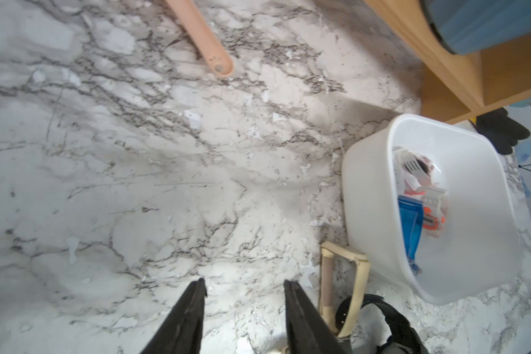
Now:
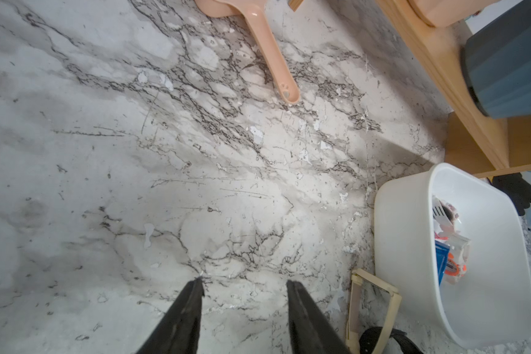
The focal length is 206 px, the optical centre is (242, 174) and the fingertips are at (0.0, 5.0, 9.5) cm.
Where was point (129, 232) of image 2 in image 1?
[48, 251]
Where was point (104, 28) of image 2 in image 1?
out of view
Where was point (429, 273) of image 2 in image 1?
[395, 237]
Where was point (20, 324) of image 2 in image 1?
out of view
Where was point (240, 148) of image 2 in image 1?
[174, 136]
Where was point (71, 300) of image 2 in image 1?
out of view
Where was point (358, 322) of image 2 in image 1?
[332, 294]
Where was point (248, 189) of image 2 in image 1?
[190, 179]
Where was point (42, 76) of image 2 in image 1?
out of view
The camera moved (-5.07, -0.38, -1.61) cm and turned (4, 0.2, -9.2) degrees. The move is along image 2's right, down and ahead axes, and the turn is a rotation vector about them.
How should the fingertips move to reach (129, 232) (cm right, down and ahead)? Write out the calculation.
Match in image 1: (48, 251)
Lens distortion: small
With the camera's turn undone = (48, 251) rotated by (-4, -0.2, 9.2) degrees = (31, 235)
Disparity in x = 31 - 129 = -98 px
Pixels from centre = 31 - 242 = -211 px
Depth = (focal length · move right - pixels from centre · move ahead) / disparity = (206 · (-5.07) - (-211) · (-1.61)) / (-98) = (-1044.42 - 339.71) / (-98) = -1384.13 / (-98) = 14.1 cm
Right of the camera ≈ -7.8 cm
Down from the camera ≈ 3.8 cm
Offset = (right, down, depth) - fingertips = (-7.8, 3.8, 14.1) - (0.0, 5.0, 9.5) = (-7.8, -1.2, 4.6) cm
Would closing now pinch that exact spot? no
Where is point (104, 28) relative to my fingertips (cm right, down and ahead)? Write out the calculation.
Match in image 1: out of view, so can't triangulate
Estimated depth ≈ 15.6 cm
Right of the camera ≈ -10.5 cm
Down from the camera ≈ -10.4 cm
Offset = (right, down, depth) - fingertips = (-10.5, -10.4, 15.6) - (0.0, 5.0, 9.5) = (-10.5, -15.4, 6.1) cm
Would closing now pinch that exact spot? no
